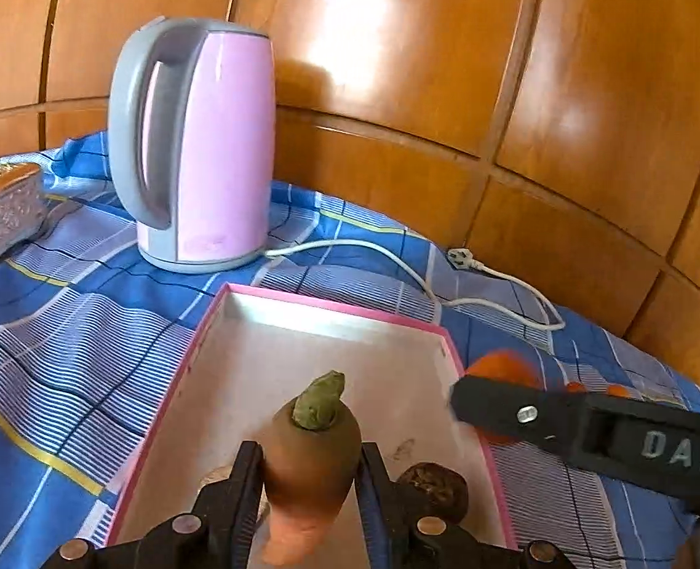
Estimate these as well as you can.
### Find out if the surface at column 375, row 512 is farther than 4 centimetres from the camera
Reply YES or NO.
YES.

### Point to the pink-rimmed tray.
column 330, row 312

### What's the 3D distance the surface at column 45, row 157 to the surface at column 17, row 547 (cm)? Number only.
67.0

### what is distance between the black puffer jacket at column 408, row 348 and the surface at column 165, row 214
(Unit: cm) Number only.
Black puffer jacket not visible.

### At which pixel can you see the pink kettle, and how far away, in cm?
column 201, row 139, 28.4 centimetres

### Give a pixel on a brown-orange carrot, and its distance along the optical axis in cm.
column 311, row 466, 8.9 centimetres

